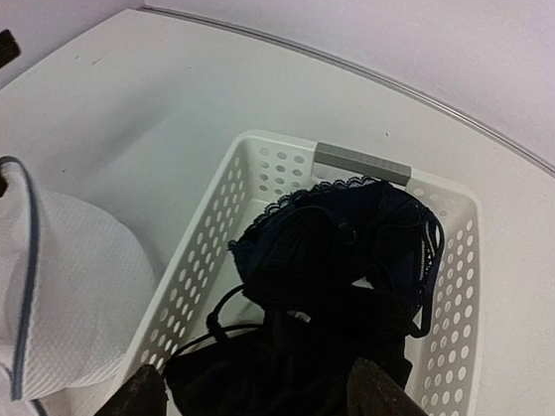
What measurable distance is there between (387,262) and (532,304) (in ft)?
0.624

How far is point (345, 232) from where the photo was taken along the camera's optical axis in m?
0.245

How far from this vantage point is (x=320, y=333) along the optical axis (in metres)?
0.196

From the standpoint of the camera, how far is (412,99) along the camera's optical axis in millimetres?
447

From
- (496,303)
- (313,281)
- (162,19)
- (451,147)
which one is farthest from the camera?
(162,19)

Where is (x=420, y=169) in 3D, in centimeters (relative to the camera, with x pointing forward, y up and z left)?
(37.1, 4.5, -16.6)

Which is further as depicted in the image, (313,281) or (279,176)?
(279,176)

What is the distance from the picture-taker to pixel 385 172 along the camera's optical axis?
0.860 ft

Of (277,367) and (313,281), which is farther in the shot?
(313,281)

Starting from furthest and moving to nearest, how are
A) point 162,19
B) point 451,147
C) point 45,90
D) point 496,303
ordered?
point 162,19, point 45,90, point 451,147, point 496,303

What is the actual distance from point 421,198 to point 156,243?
0.241 meters

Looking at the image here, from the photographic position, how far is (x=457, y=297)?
0.752 ft

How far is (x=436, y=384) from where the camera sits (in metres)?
0.209

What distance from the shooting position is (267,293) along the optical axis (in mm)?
213

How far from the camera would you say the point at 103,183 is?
347 millimetres

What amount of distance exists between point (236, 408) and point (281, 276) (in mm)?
89

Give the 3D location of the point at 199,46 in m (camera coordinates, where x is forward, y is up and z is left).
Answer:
(0.517, 0.271, 0.128)

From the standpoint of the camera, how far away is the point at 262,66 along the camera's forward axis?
47.9 cm

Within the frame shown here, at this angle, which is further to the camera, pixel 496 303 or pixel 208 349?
pixel 496 303

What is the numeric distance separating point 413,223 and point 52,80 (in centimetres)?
59.1

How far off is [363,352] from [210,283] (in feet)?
0.460

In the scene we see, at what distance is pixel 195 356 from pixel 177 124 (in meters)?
0.290

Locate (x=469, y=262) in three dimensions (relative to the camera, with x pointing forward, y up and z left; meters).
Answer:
(0.230, -0.041, -0.146)
